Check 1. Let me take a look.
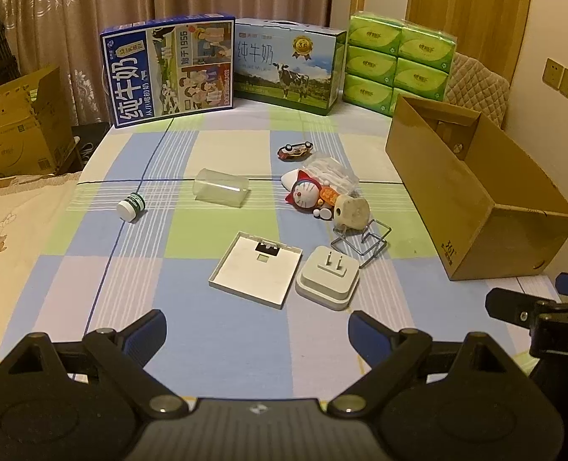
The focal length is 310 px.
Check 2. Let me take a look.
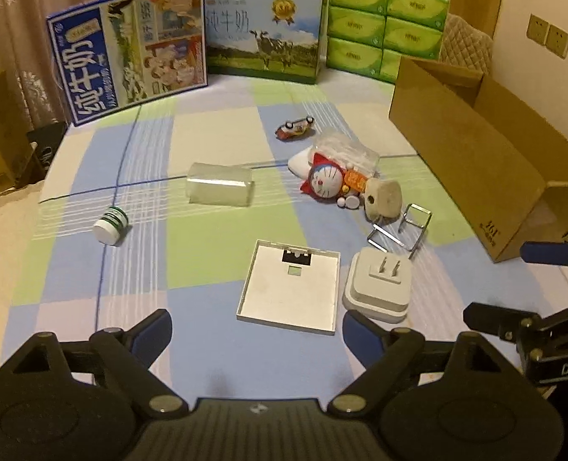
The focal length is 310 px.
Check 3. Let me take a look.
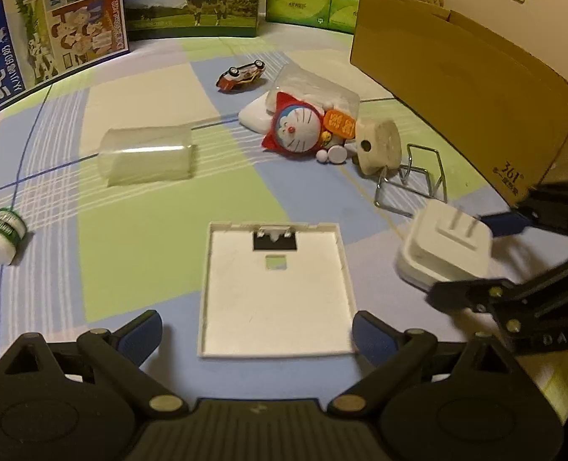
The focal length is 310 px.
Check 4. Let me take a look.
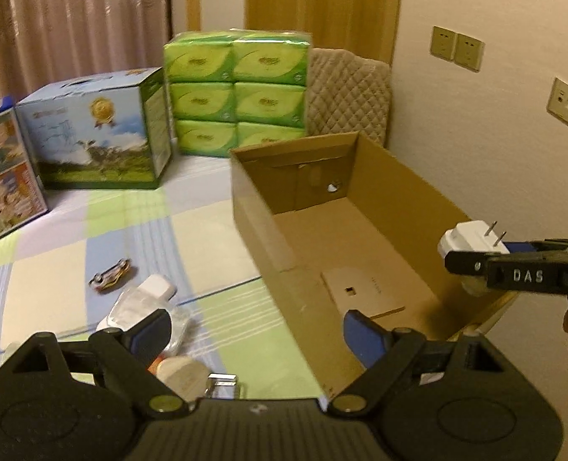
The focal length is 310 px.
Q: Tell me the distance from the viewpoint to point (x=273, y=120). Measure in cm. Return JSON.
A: {"value_cm": 55.4}
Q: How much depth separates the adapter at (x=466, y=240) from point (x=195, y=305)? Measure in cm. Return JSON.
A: {"value_cm": 14.1}
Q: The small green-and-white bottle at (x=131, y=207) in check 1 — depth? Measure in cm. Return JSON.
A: {"value_cm": 39.3}
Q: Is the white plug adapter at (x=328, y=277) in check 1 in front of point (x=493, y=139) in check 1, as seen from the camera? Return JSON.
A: {"value": true}
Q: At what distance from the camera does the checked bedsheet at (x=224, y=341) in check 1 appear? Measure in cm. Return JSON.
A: {"value_cm": 29.6}
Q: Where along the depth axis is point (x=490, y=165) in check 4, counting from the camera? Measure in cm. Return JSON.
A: {"value_cm": 69.2}
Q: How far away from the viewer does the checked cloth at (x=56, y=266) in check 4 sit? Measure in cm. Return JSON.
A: {"value_cm": 37.9}
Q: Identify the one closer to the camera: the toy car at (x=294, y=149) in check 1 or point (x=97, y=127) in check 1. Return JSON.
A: {"value": "toy car at (x=294, y=149) in check 1"}
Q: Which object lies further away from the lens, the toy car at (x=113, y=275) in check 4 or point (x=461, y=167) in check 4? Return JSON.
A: {"value": "point (x=461, y=167) in check 4"}
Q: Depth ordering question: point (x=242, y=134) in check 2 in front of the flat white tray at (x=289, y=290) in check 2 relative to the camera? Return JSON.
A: {"value": false}
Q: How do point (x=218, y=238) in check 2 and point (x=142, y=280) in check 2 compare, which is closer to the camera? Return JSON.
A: {"value": "point (x=142, y=280) in check 2"}
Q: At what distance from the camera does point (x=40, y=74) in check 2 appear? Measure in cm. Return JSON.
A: {"value_cm": 107.9}
